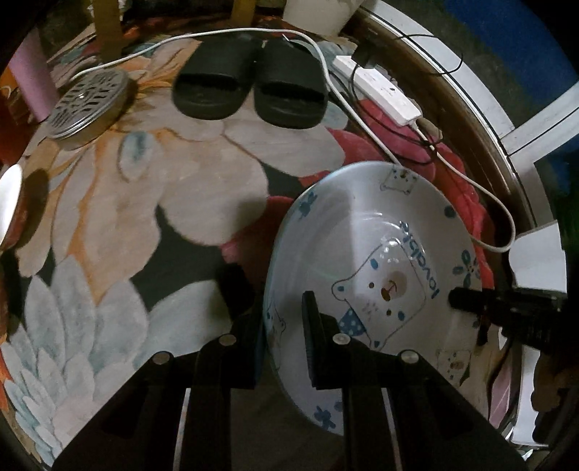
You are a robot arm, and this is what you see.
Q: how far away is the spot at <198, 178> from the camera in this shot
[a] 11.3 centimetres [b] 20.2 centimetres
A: [b]
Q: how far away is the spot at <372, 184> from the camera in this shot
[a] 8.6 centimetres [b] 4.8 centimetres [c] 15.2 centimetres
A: [c]
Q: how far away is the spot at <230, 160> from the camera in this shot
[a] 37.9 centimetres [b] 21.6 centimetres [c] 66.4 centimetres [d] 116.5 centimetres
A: [b]
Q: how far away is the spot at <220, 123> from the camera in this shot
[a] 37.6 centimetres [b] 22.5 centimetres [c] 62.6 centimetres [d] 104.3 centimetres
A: [b]
